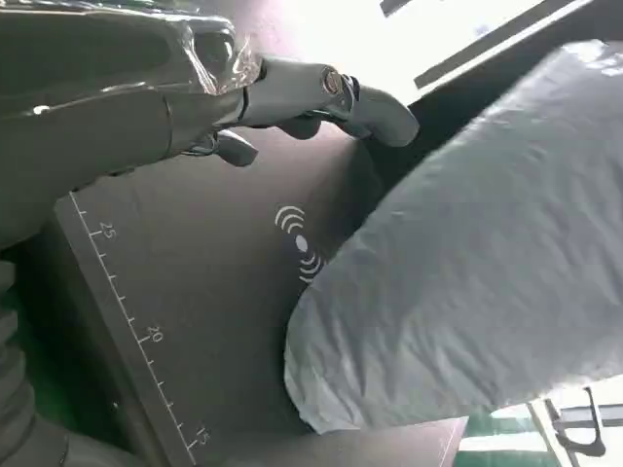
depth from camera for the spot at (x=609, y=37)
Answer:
It's roughly 11.6 inches from the lens.
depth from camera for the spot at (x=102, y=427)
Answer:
It's roughly 6.3 inches from the lens.
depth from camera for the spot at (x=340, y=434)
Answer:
It's roughly 9.6 inches from the lens.
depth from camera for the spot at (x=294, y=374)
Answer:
It's roughly 8.6 inches from the lens.
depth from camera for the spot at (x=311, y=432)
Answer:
It's roughly 8.9 inches from the lens.
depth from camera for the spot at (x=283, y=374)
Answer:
It's roughly 8.9 inches from the lens.
